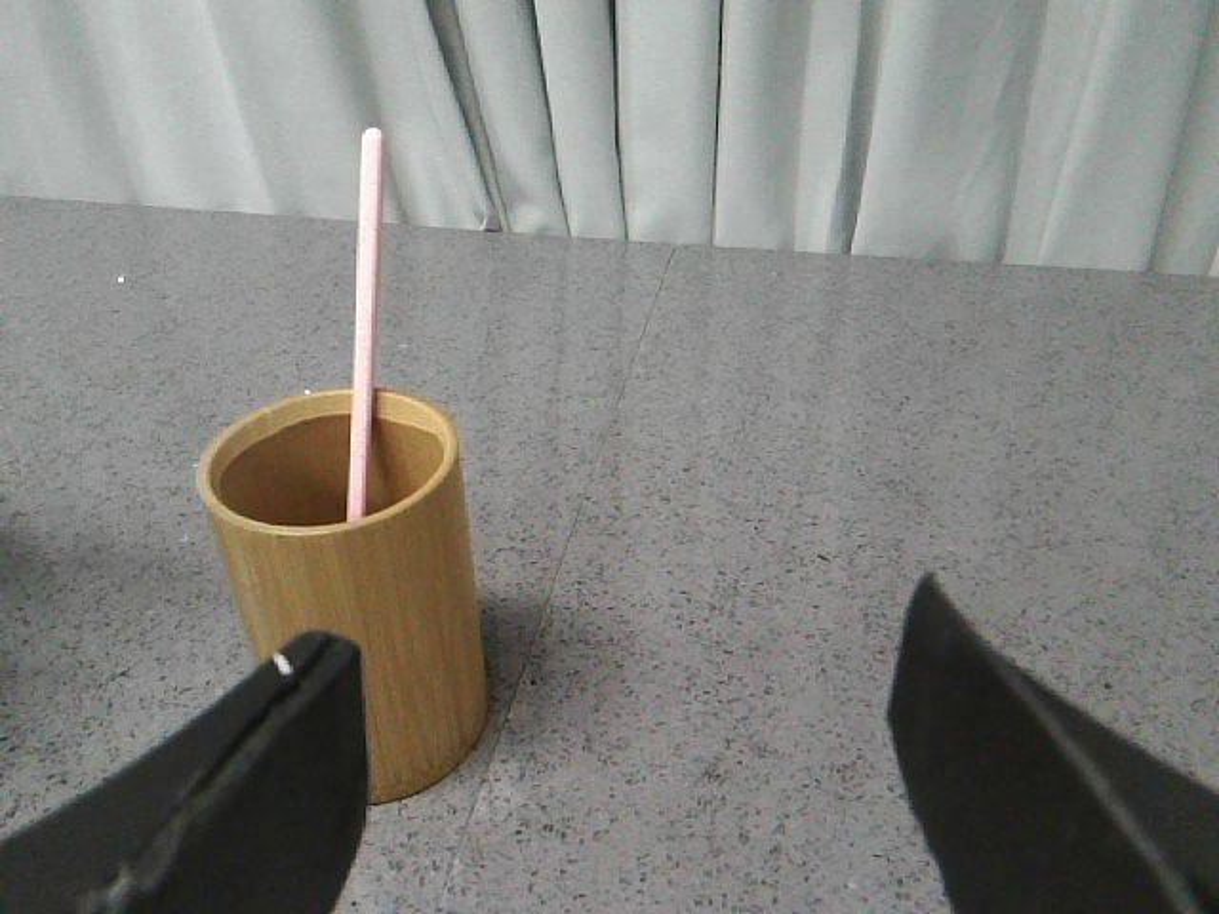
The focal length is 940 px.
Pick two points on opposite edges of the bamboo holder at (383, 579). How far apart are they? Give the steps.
Actual size ≈ 14.9 cm
Opposite edges: (305, 394), (434, 781)
Size in pixels = √((434 − 305)² + (781 − 394)²) = 408 px
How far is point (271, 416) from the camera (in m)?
0.328
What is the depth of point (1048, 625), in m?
0.413
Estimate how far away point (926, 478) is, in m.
0.500
